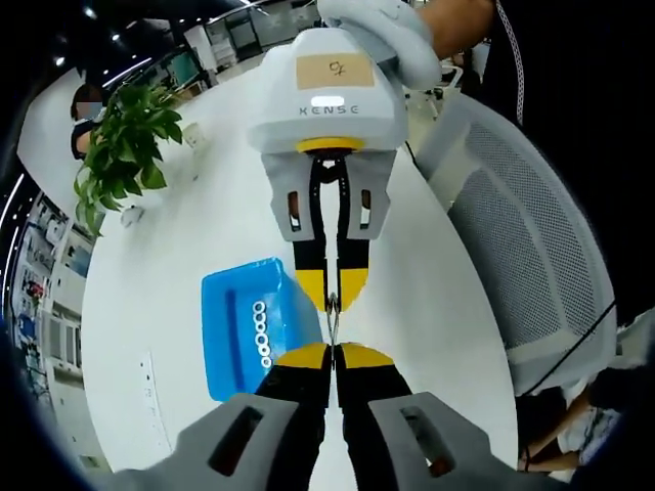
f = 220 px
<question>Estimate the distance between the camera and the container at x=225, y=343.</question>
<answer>about 24.9 centimetres</answer>
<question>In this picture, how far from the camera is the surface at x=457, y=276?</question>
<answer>about 25.3 centimetres</answer>
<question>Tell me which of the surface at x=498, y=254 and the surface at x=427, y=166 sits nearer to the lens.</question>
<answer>the surface at x=498, y=254</answer>
